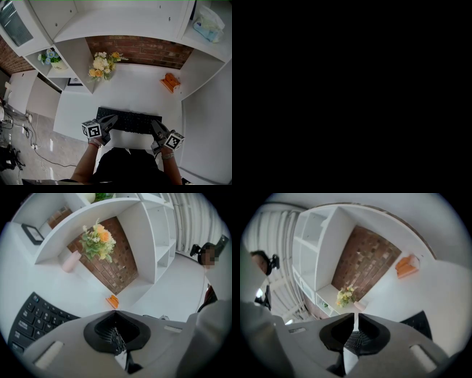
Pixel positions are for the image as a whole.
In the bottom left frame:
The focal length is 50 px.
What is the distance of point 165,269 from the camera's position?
0.533 m

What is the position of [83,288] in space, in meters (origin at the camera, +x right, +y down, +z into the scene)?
(-0.208, 0.021, 0.322)

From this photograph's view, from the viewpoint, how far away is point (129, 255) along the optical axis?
56.8cm

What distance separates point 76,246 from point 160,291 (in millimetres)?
1150

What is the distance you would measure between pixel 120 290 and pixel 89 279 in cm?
52.7

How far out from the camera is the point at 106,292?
55.9 cm

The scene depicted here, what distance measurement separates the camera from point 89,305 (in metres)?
0.266

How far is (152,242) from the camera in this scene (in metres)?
0.240

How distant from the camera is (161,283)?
774mm

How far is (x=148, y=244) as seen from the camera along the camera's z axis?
0.276 metres

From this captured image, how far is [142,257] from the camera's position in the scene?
422mm

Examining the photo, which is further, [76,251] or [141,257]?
[141,257]

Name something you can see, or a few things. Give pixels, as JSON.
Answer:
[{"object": "keyboard", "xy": [32, 317]}]

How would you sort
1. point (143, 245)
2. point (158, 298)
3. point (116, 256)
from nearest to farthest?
1. point (143, 245)
2. point (116, 256)
3. point (158, 298)

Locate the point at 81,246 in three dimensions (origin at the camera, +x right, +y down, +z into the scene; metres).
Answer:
(-0.265, -0.300, 0.332)

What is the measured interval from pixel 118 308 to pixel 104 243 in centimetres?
59.6

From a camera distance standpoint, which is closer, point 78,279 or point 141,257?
point 78,279

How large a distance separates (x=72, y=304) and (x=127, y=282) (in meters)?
0.721
